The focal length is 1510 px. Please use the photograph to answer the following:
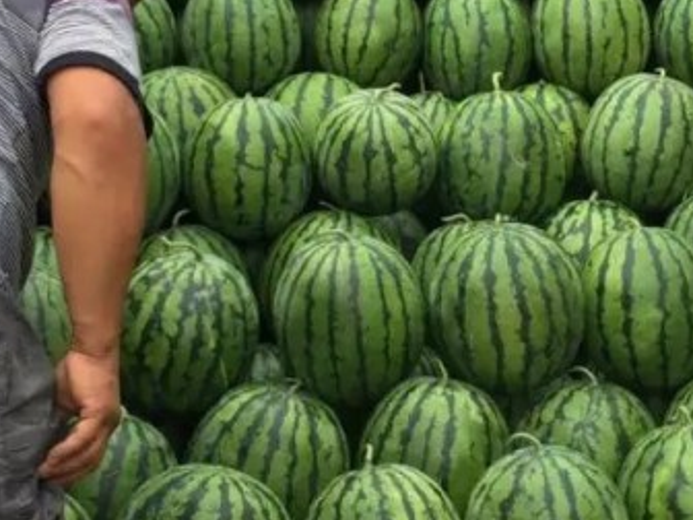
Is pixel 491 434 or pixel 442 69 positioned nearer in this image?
pixel 491 434

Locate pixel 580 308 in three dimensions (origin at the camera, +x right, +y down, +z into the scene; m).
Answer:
(0.55, 0.11, 3.56)

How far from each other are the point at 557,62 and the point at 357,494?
5.61 ft

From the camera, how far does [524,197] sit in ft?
12.9

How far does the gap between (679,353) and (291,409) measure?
0.94 metres

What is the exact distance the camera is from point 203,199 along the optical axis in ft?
12.7

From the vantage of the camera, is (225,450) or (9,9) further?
(225,450)

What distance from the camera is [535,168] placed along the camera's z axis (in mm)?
3923

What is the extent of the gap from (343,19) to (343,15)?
0.04ft

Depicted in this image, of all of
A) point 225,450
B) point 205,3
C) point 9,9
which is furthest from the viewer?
point 205,3

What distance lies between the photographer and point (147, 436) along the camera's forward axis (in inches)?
130

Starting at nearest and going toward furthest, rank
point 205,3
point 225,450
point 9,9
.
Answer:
point 9,9, point 225,450, point 205,3

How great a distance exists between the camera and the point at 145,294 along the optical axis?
346 cm

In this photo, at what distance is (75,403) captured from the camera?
2.36 metres

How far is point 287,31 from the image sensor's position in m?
4.28

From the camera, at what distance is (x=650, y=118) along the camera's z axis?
3.95 m

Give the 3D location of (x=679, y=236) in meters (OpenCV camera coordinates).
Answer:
(0.83, -0.06, 3.75)

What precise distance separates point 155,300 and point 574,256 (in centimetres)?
105

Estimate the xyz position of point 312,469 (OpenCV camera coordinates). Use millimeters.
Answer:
(-72, 453, 3343)

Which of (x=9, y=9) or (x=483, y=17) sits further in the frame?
(x=483, y=17)

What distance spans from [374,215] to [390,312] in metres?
0.50

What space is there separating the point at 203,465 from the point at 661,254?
1.22 m

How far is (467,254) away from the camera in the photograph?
356cm
